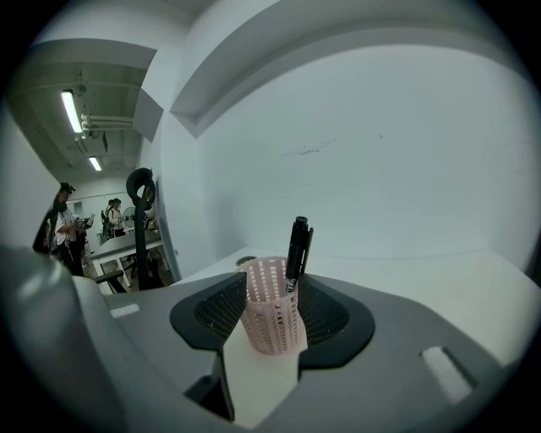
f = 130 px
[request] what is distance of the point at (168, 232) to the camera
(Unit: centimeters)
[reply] 50.9
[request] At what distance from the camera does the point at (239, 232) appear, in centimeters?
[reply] 51.8
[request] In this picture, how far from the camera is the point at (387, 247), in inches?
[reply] 9.6
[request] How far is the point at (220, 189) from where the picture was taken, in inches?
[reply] 21.6
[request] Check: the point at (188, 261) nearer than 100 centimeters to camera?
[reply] yes
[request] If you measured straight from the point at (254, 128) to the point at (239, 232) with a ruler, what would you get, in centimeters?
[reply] 40.1
